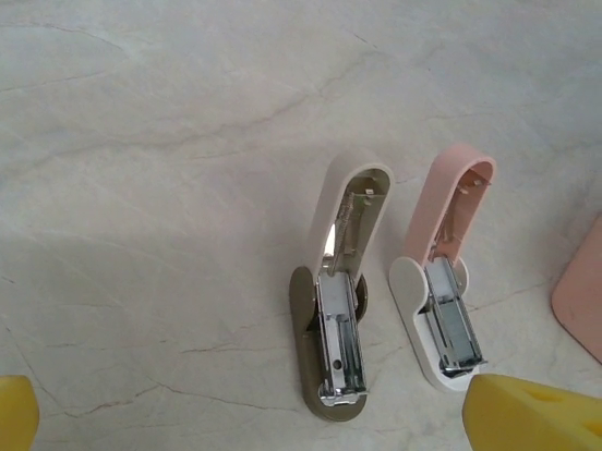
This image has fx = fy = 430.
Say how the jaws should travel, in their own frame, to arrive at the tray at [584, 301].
Right by 6.8 inches, down by 2.1 inches, forward by 4.4 inches
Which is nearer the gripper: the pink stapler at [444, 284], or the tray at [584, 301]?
The pink stapler
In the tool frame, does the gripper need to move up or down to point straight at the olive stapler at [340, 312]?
Down
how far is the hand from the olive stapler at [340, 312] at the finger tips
3.9 inches
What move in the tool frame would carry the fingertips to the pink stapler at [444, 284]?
Right by 3.7 inches, down by 1.5 inches, forward by 4.1 inches
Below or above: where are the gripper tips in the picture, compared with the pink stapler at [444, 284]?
Below
